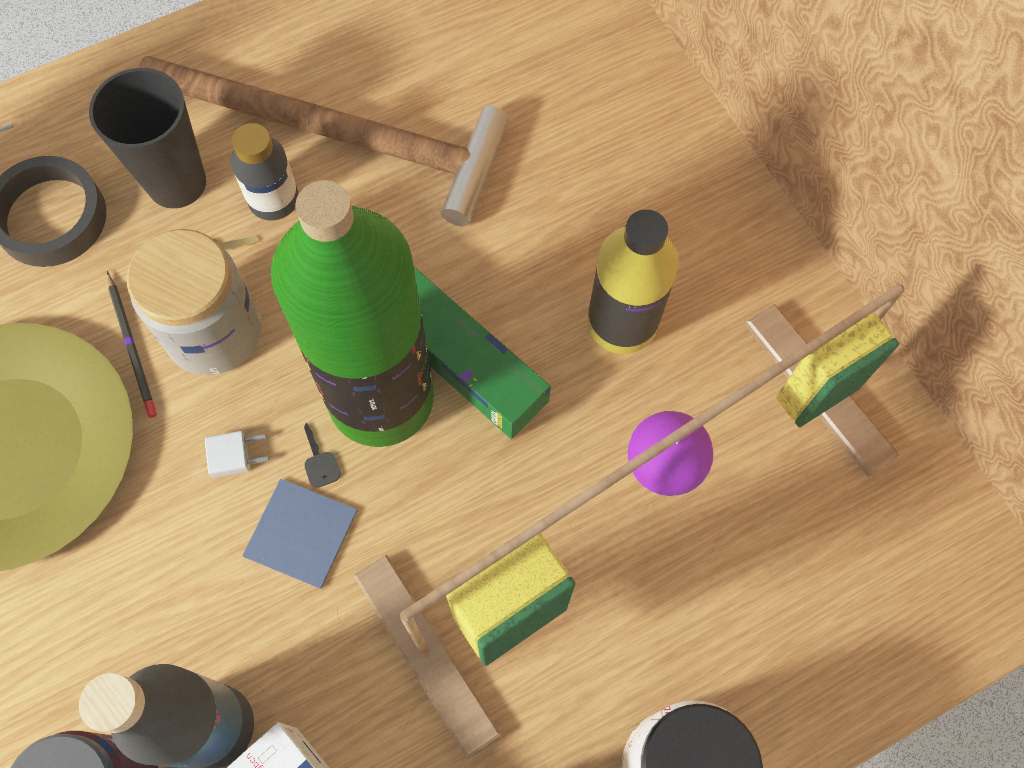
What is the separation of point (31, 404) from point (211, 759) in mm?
338

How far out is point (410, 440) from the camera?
876mm

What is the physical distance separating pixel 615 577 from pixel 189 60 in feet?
2.01

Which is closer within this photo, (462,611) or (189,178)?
(462,611)

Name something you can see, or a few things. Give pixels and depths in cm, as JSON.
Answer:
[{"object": "jar", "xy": [194, 301], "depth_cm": 79.5}, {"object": "pencil", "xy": [131, 348], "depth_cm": 89.4}]

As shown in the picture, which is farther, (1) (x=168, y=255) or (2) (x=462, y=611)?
(1) (x=168, y=255)

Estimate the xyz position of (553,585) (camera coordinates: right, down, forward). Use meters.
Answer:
(0.025, 0.122, 0.657)

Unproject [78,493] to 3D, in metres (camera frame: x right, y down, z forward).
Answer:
(-0.340, 0.086, 0.847)

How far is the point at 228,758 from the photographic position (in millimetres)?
766

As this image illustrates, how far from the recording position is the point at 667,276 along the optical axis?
798mm

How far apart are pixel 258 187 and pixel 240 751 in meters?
0.44

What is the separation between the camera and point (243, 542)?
0.84 metres

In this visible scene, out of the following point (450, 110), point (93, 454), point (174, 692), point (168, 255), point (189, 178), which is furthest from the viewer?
point (450, 110)

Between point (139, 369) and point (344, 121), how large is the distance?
0.28 meters

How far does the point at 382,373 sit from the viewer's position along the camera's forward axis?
732 mm

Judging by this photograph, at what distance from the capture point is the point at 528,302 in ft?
3.02

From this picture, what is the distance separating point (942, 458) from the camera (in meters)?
0.88

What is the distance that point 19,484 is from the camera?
856mm
